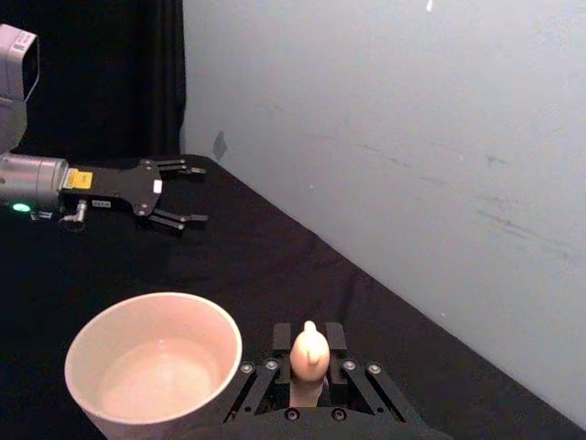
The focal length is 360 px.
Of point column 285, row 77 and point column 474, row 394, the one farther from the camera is point column 285, row 77.
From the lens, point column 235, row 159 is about 82.4 centimeters away.
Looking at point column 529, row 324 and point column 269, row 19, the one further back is point column 269, row 19.
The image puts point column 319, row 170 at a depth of 61.0 centimeters.
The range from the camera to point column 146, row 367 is 32.7 centimeters.
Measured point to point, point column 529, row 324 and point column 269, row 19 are 60.8 centimeters apart.
